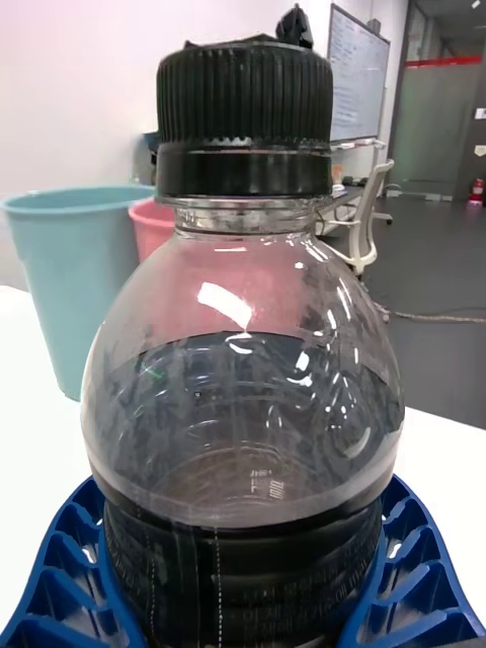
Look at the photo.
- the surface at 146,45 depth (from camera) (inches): 72.6
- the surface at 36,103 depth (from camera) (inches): 58.2
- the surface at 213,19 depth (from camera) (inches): 86.1
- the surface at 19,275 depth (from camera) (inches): 61.9
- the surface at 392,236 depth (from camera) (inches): 164.7
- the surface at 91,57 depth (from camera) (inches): 64.0
